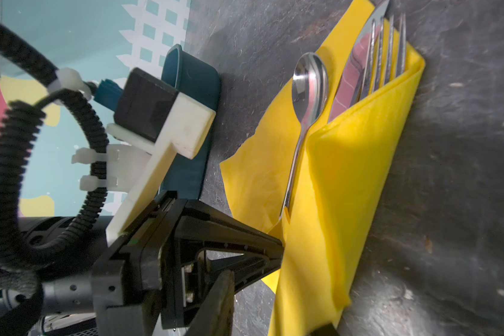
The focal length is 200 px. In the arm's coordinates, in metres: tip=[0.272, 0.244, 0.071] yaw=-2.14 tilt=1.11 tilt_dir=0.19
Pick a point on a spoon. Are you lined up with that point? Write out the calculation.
Spoon: at (310, 87)
Going straight down, the gripper lands at: (335, 268)
Error right in the image ~ 0.003 m
Error up in the image ~ 0.114 m
Image right, in the arm's axes = (cos(yaw), sin(yaw)) = (cos(-2.14), sin(-2.14)) = (-0.539, -0.842)
Image up, in the arm's axes = (-sin(yaw), cos(yaw)) = (0.842, -0.539)
Move = error right * image right + error up * image up = 0.003 * (-0.539, -0.842) + 0.114 * (0.842, -0.539) = (0.094, -0.064) m
Goal = tip + move = (0.272, 0.244) + (0.094, -0.064) = (0.366, 0.180) m
Length of the move = sqrt(0.094**2 + (-0.064)**2) = 0.114 m
Lined up (within 0.02 m)? 0.114 >= 0.02, so no
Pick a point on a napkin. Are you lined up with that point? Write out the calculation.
Napkin: at (306, 299)
Going straight down, the gripper lands at: (335, 268)
Error right in the image ~ 0.029 m, ignoring height (the point only appears left of the landing spot because of the viewpoint)
Error up in the image ~ 0.002 m
Image right, in the arm's axes = (cos(yaw), sin(yaw)) = (cos(-2.14), sin(-2.14)) = (-0.539, -0.842)
Image up, in the arm's axes = (-sin(yaw), cos(yaw)) = (0.842, -0.539)
Move = error right * image right + error up * image up = 0.029 * (-0.539, -0.842) + 0.002 * (0.842, -0.539) = (-0.014, -0.025) m
Goal = tip + move = (0.272, 0.244) + (-0.014, -0.025) = (0.258, 0.219) m
Length of the move = sqrt((-0.014)**2 + (-0.025)**2) = 0.029 m
Lined up (within 0.02 m)? 0.029 >= 0.02, so no
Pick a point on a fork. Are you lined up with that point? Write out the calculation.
Fork: at (374, 55)
Going straight down, the gripper lands at: (335, 268)
Error right in the image ~ 0.044 m
Error up in the image ~ 0.116 m
Image right, in the arm's axes = (cos(yaw), sin(yaw)) = (cos(-2.14), sin(-2.14)) = (-0.539, -0.842)
Image up, in the arm's axes = (-sin(yaw), cos(yaw)) = (0.842, -0.539)
Move = error right * image right + error up * image up = 0.044 * (-0.539, -0.842) + 0.116 * (0.842, -0.539) = (0.074, -0.100) m
Goal = tip + move = (0.272, 0.244) + (0.074, -0.100) = (0.346, 0.144) m
Length of the move = sqrt(0.074**2 + (-0.100)**2) = 0.124 m
Lined up (within 0.02 m)? 0.124 >= 0.02, so no
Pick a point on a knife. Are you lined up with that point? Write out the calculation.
Knife: at (346, 99)
Going straight down, the gripper lands at: (335, 268)
Error right in the image ~ 0.023 m
Error up in the image ~ 0.099 m
Image right, in the arm's axes = (cos(yaw), sin(yaw)) = (cos(-2.14), sin(-2.14)) = (-0.539, -0.842)
Image up, in the arm's axes = (-sin(yaw), cos(yaw)) = (0.842, -0.539)
Move = error right * image right + error up * image up = 0.023 * (-0.539, -0.842) + 0.099 * (0.842, -0.539) = (0.071, -0.073) m
Goal = tip + move = (0.272, 0.244) + (0.071, -0.073) = (0.343, 0.171) m
Length of the move = sqrt(0.071**2 + (-0.073)**2) = 0.102 m
Lined up (within 0.02 m)? 0.102 >= 0.02, so no
